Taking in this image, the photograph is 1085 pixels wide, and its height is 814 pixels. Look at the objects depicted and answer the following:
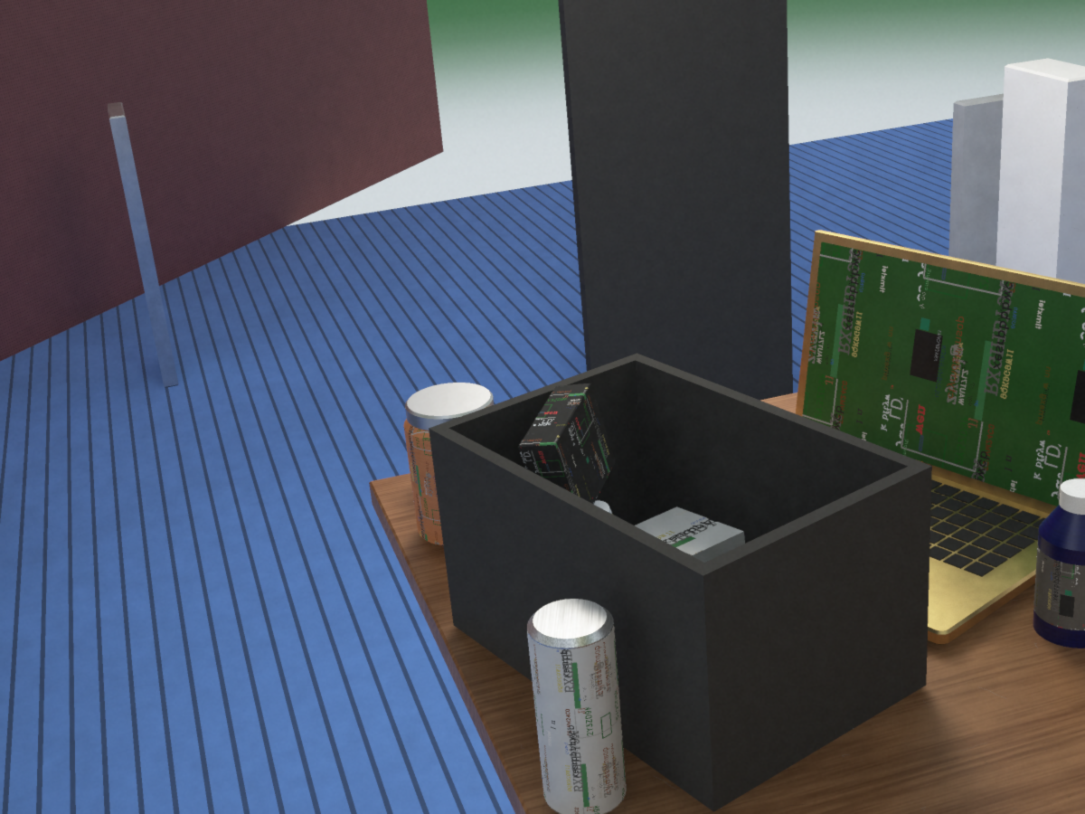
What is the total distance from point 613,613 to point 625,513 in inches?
10.61

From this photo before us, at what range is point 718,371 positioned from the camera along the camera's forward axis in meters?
3.494

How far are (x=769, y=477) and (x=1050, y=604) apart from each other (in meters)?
0.218

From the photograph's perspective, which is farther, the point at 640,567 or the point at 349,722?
the point at 349,722

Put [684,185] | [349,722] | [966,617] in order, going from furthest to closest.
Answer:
1. [684,185]
2. [349,722]
3. [966,617]

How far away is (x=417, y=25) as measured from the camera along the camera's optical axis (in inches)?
245.27

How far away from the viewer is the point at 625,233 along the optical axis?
328.9 centimetres

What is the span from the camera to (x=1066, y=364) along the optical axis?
1.148 metres

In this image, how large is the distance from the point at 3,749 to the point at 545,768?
1927 millimetres

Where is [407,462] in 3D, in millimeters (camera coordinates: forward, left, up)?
(3485, 330, -136)

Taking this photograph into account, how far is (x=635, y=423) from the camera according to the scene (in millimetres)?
1164

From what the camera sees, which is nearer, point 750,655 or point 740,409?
point 750,655

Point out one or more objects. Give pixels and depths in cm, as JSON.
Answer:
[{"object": "laptop", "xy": [953, 400], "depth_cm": 123.4}]

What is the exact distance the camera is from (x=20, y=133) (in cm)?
437.9

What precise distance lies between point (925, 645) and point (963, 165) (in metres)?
2.064

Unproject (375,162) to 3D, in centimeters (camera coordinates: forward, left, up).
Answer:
(607.0, 70.8, 103.9)

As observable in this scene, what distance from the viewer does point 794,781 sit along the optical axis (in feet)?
3.011

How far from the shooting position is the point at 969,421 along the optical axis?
48.23 inches
